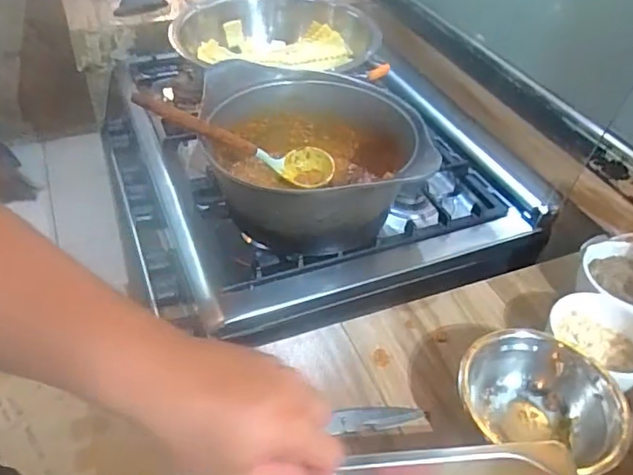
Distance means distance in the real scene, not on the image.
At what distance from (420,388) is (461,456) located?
11.7cm

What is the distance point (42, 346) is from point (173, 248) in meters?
0.554

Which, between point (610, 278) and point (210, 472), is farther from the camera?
point (610, 278)

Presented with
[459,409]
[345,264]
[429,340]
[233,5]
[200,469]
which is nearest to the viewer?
[200,469]

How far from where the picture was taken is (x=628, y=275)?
674 millimetres

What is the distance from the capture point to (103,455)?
1.425 meters

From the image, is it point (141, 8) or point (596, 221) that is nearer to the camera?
point (596, 221)

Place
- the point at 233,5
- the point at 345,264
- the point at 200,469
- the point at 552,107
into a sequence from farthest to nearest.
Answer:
the point at 233,5
the point at 552,107
the point at 345,264
the point at 200,469

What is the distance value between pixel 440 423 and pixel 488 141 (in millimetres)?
606

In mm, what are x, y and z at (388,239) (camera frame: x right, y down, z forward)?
(104, 3, 818)

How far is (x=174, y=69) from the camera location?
46.16 inches

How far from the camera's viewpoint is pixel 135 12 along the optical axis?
122.1 cm

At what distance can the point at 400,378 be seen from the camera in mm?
591

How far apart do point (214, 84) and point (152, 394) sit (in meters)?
0.612

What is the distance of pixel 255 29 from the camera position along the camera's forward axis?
1.154 metres

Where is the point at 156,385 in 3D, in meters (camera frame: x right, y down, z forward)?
(-0.101, 0.093, 0.353)

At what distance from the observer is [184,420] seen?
0.360 m

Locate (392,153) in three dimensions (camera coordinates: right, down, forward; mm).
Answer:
(116, -128, 855)

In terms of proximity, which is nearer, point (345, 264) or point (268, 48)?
point (345, 264)

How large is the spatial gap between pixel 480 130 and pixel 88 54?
2.722ft

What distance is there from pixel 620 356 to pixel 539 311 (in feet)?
0.332

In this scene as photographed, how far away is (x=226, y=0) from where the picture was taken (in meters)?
1.144

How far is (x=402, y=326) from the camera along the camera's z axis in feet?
2.097
